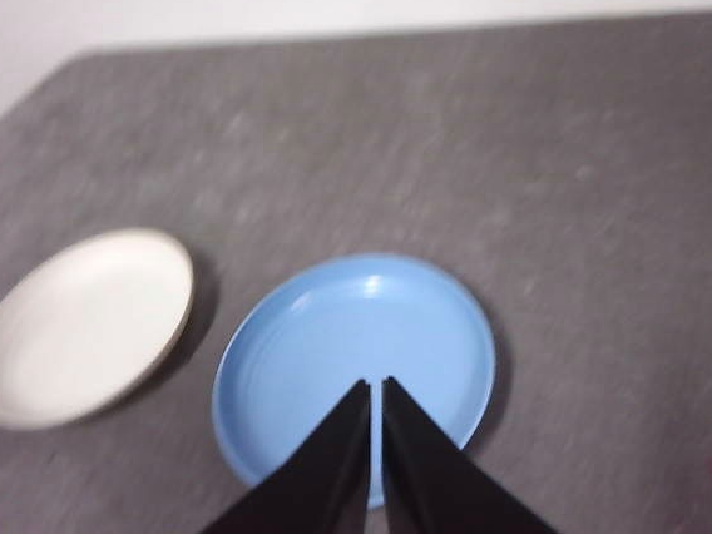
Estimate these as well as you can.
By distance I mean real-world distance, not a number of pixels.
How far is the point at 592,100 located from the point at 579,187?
around 125 mm
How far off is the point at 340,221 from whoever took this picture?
around 531 mm
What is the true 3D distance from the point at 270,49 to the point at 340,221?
around 390 mm
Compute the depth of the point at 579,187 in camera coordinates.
around 483 mm
